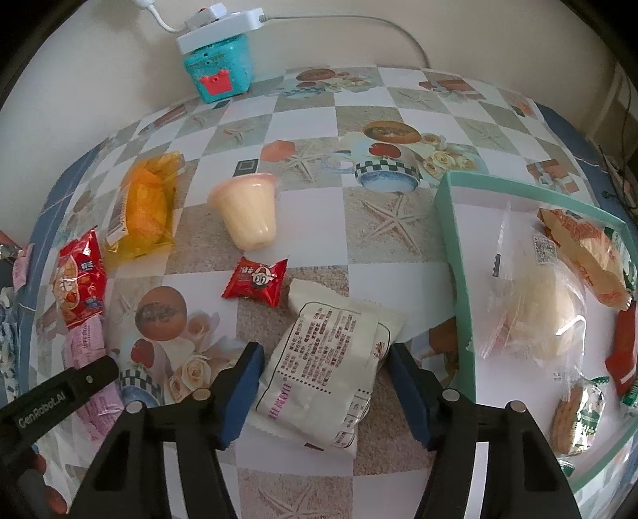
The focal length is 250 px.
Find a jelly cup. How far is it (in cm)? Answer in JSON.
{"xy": [247, 211], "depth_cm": 13.1}
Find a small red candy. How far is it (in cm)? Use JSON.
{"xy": [257, 281], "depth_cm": 12.8}
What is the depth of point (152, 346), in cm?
13.5
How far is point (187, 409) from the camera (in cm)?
6.5
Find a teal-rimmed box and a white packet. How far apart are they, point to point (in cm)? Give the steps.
Teal-rimmed box: pixel (458, 260), depth ≈ 11.2 cm
White packet: pixel (327, 359), depth ≈ 10.7 cm
Offset across the image ≈ 8.2 cm
Depth offset = 11.2 - 10.7 = 0.5 cm
Total distance = √(offset across the image² + depth offset²) = √(8.2² + 0.5²) = 8.2 cm
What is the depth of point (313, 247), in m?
0.150
